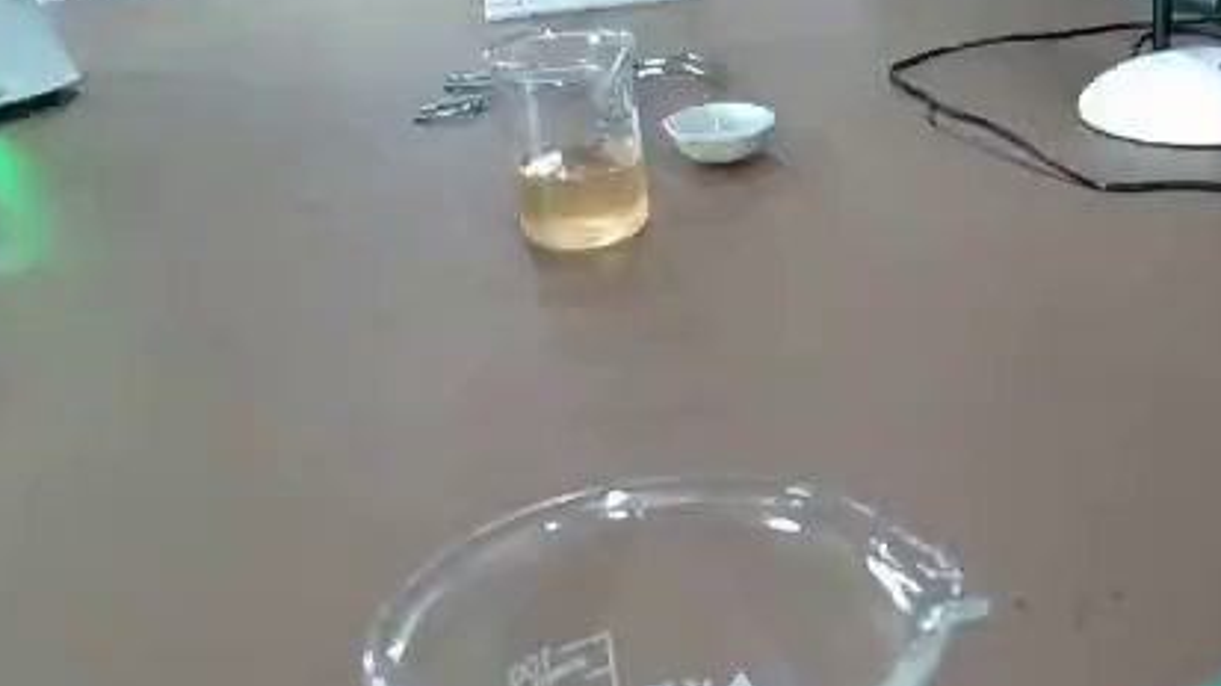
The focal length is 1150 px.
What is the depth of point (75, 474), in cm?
44.2
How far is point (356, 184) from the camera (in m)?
0.72
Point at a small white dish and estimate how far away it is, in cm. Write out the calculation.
Pixel: (719, 134)
Edges: (669, 134), (770, 134)
Size in pixels = 770 - 669 = 101 px
True size ≈ 6.4 cm
Distance from the camera = focal length * true size / size in pixels = 1150 * 6.4 / 101 = 72.9 cm
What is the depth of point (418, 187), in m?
0.71
